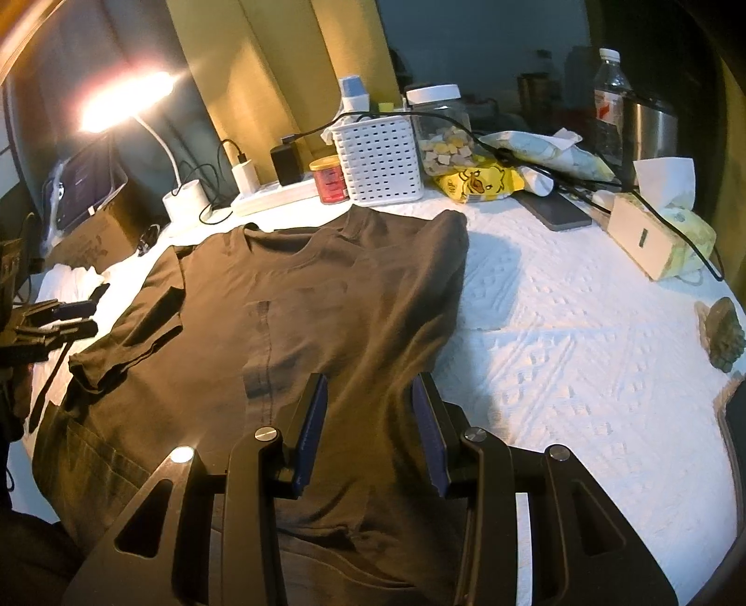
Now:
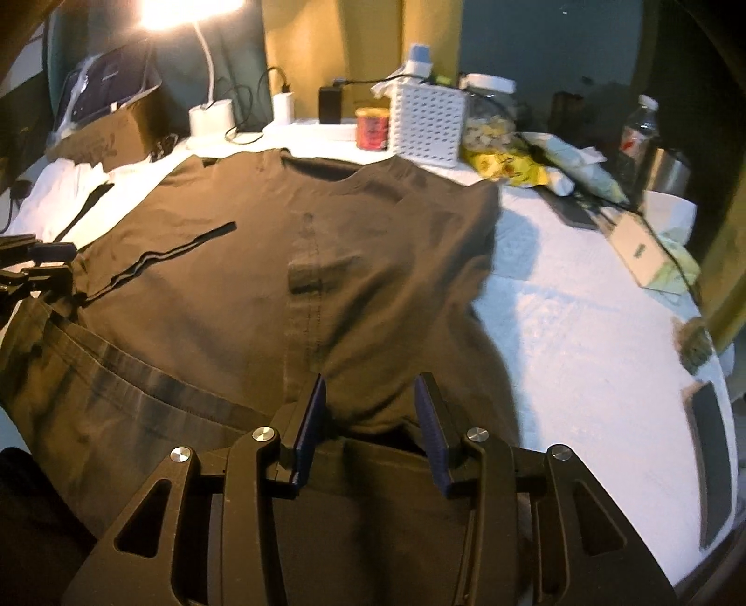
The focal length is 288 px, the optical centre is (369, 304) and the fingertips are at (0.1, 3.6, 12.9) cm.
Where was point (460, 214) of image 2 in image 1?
[413, 266]
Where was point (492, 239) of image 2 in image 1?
[458, 284]
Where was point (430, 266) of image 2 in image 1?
[378, 343]
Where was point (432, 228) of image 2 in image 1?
[384, 292]
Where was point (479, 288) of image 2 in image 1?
[433, 360]
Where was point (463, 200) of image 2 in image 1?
[416, 247]
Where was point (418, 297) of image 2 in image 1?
[364, 386]
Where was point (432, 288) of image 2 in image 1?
[377, 372]
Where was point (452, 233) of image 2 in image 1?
[405, 293]
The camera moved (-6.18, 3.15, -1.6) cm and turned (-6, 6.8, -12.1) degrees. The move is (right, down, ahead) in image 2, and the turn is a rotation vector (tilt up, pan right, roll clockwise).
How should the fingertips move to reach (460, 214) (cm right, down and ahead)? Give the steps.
Same point in image 1: (413, 266)
Lens distortion: too large to triangulate
Estimated depth ≈ 22.7 cm
Right of the camera ≈ 7.7 cm
Down from the camera ≈ -7.6 cm
From the fingertips = (right, down, depth) − fingertips = (7.7, -7.6, 22.7) − (0.1, 3.6, 12.9) = (7.6, -11.2, 9.8) cm
Between the fingers? no
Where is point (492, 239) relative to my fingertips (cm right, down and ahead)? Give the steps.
Same point in image 1: (458, 284)
Lens distortion: too large to triangulate
Estimated depth ≈ 22.2 cm
Right of the camera ≈ 10.3 cm
Down from the camera ≈ -5.4 cm
From the fingertips = (right, down, depth) − fingertips = (10.3, -5.4, 22.2) − (0.1, 3.6, 12.9) = (10.2, -9.0, 9.3) cm
Between the fingers? no
